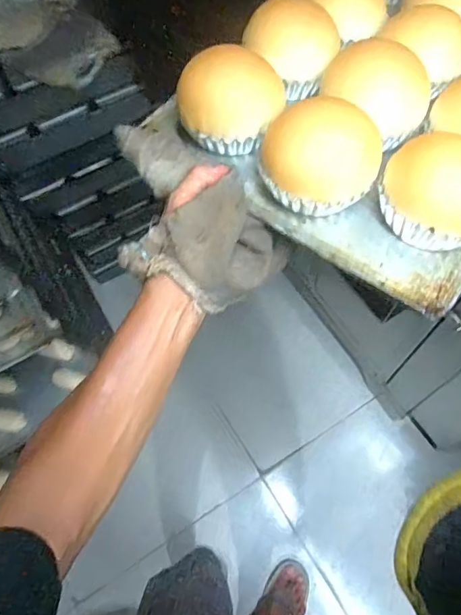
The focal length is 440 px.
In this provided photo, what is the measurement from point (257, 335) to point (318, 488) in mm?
492

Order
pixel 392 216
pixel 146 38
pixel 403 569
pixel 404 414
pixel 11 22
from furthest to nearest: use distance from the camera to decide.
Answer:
pixel 404 414 → pixel 146 38 → pixel 11 22 → pixel 403 569 → pixel 392 216

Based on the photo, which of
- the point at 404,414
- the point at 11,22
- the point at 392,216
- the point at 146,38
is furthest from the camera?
the point at 404,414

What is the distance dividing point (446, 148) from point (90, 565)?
123.2 cm

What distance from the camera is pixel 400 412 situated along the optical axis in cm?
124.7

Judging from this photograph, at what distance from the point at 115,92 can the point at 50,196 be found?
309 mm

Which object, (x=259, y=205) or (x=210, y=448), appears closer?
(x=259, y=205)

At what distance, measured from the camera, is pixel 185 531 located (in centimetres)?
122.9

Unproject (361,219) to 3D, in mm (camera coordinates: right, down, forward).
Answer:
(114, -76, 375)

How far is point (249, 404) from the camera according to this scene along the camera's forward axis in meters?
1.338

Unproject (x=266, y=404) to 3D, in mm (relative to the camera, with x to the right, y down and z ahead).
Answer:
(112, 298, 1348)

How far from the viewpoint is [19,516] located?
326 millimetres

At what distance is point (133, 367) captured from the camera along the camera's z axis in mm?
368

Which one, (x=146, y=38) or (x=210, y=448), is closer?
(x=146, y=38)

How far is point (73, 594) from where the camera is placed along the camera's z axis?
1094 millimetres

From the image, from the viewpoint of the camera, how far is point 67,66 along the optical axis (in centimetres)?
95.5

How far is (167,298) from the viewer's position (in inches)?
14.70

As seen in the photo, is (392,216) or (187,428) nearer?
(392,216)

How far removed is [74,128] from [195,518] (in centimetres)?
107.6

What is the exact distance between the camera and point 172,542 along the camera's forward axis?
1215 mm

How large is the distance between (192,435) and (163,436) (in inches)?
3.24

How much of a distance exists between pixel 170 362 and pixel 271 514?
107.0 cm

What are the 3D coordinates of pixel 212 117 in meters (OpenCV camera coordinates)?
(-0.015, -0.162, 0.379)
